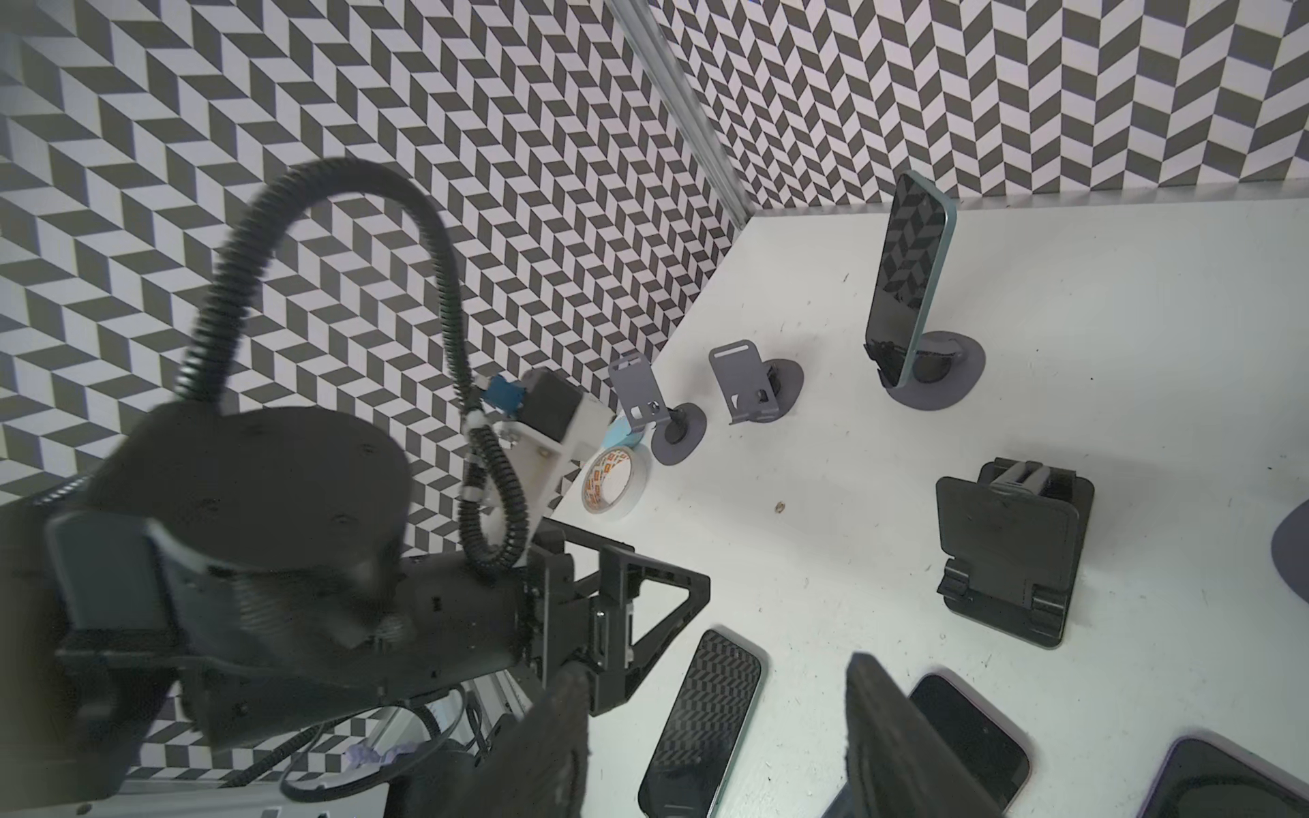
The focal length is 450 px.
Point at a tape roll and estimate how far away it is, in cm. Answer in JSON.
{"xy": [615, 475], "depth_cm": 61.7}
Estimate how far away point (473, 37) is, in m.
0.508
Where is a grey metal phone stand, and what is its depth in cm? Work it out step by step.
Location: (761, 387)
Edge pixels: (746, 340), (775, 419)
Size in pixels = √((775 - 746)² + (419 - 340)²) = 84 px
Actual size ≈ 8.6 cm
Depth = focal length × actual size / size in pixels = 450 × 8.6 / 84 = 46.1 cm
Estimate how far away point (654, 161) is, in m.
0.688
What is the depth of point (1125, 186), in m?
0.428
